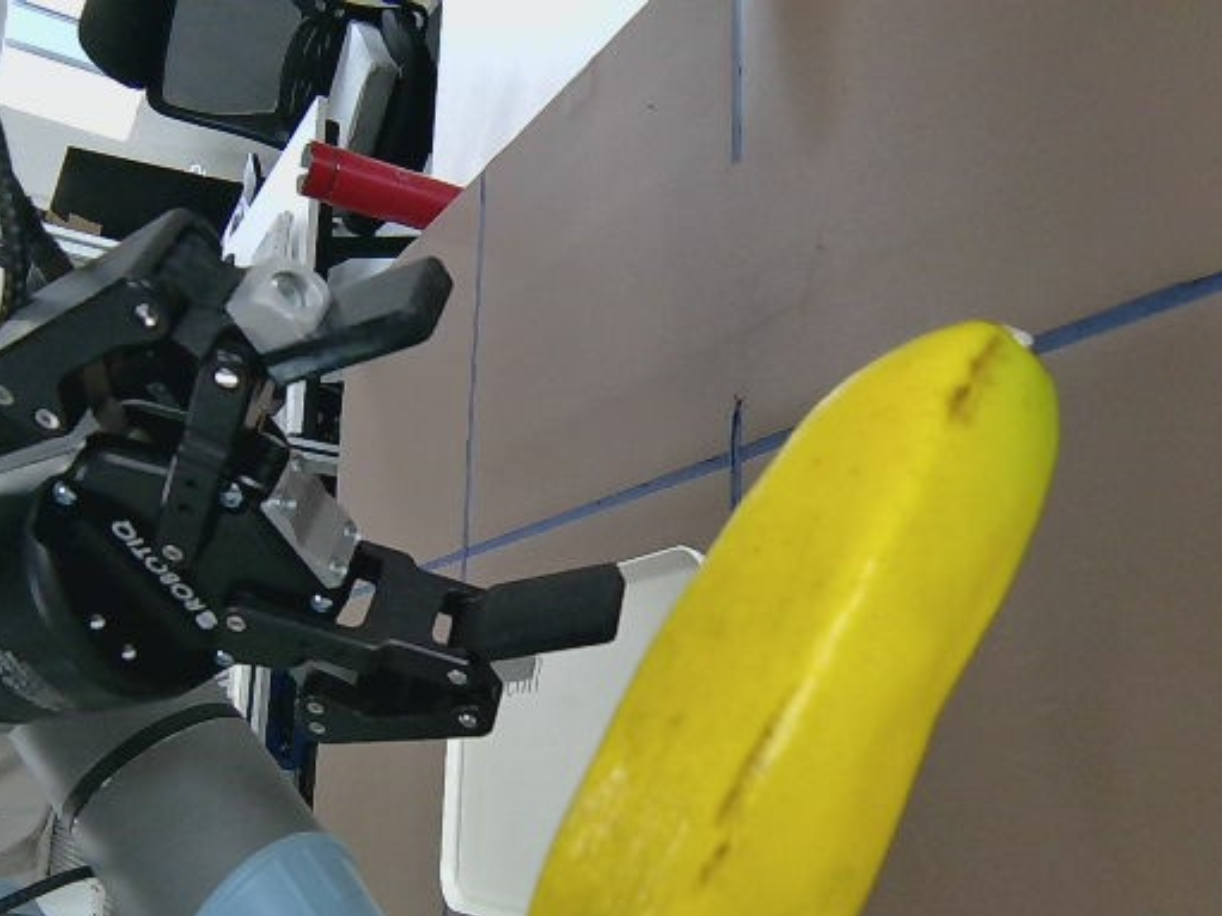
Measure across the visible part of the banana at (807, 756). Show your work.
Physical span ≈ 3.1 cm
Edge pixels: (634, 682), (904, 798)
Span in the image = sqrt((904 - 634)^2 + (798 - 682)^2) = 294 px
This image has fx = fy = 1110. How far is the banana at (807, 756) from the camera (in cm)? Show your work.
Distance from the camera = focal length * physical span / span in the image = 1110 * 3.1 / 294 = 11.7 cm
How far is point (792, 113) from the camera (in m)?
0.70
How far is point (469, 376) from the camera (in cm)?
109.8
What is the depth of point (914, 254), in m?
0.59
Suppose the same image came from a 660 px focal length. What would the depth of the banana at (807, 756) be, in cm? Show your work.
Distance from the camera = focal length * physical span / span in the image = 660 * 3.1 / 294 = 7.0 cm
